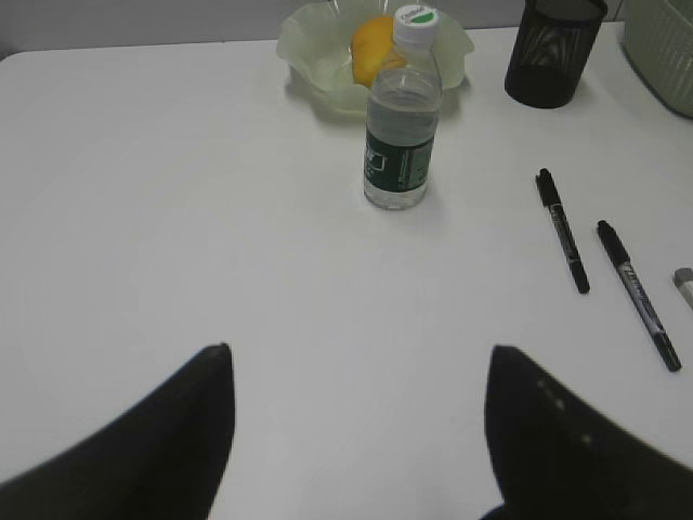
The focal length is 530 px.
[request] Give me the in-plane correction for aiming the gripper at the bottle near 405,98. (in millimetres)
[reply] Right by 40 mm, up by 32 mm.
[request] How far is it, along the gripper's heading, from the fingertips to the pen near 614,248 (millimetres)?
[reply] 326 mm.
[request] How should I move, left or right, to get my gripper in line with the pen near 614,248?
[reply] Right.
